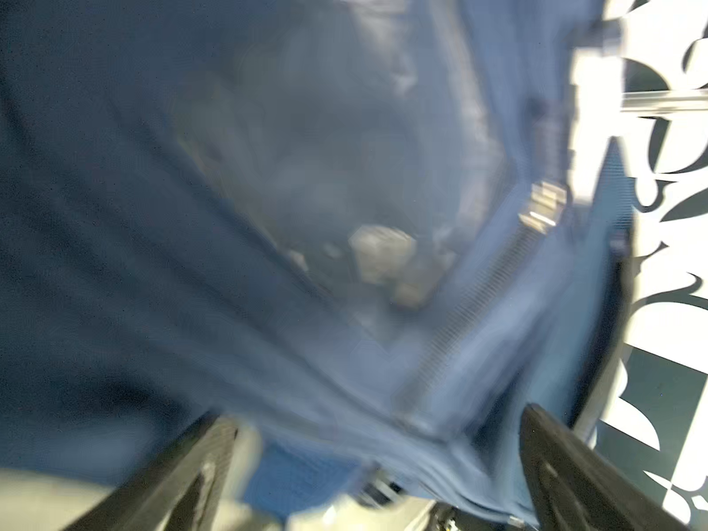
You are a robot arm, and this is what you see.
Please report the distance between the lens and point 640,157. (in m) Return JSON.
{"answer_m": 0.617}

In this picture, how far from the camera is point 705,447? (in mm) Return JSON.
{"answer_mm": 525}

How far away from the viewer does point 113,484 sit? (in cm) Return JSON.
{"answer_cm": 11.3}

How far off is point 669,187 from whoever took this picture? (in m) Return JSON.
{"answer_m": 0.584}

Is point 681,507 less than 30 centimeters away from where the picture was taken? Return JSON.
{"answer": false}

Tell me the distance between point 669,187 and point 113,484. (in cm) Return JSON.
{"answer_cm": 91.2}

